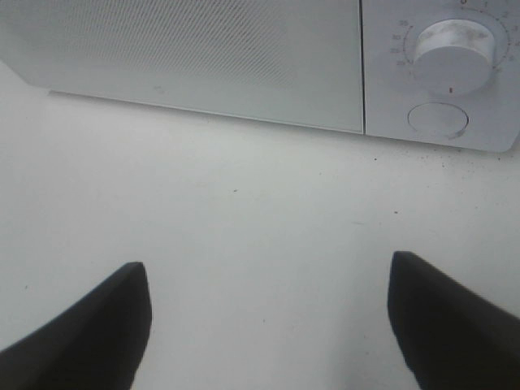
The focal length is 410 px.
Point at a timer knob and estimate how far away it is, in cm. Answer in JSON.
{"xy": [453, 58], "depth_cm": 18.8}
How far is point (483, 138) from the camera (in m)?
0.26
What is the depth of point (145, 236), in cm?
31.0
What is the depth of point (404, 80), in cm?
22.6
